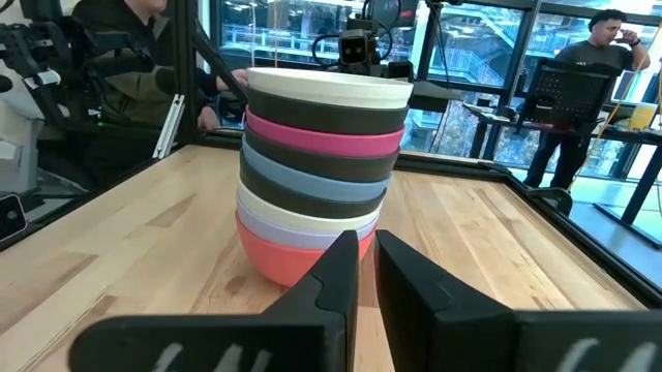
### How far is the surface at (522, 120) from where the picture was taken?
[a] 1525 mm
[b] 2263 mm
[b] 2263 mm

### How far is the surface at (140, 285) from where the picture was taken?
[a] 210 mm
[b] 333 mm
[b] 333 mm

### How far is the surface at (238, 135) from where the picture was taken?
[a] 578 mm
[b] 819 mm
[b] 819 mm

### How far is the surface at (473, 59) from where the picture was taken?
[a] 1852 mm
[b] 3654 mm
[b] 3654 mm

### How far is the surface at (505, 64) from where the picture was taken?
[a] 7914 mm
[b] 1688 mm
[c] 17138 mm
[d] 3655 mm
[d] 3655 mm

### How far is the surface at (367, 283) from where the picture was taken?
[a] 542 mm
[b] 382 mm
[b] 382 mm

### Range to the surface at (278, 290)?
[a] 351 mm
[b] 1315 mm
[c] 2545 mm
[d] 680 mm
[a] 351 mm

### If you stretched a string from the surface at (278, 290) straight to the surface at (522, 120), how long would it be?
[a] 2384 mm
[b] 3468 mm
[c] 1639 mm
[a] 2384 mm

